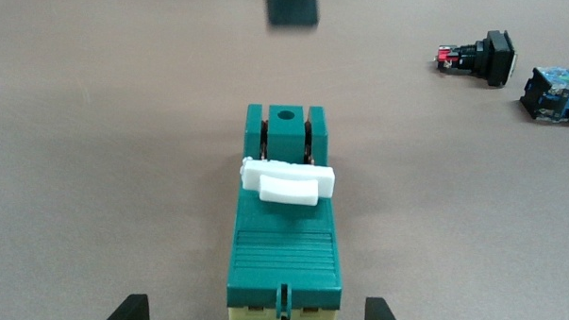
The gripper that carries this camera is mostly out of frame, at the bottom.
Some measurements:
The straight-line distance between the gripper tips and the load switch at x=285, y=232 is 0.04 m.
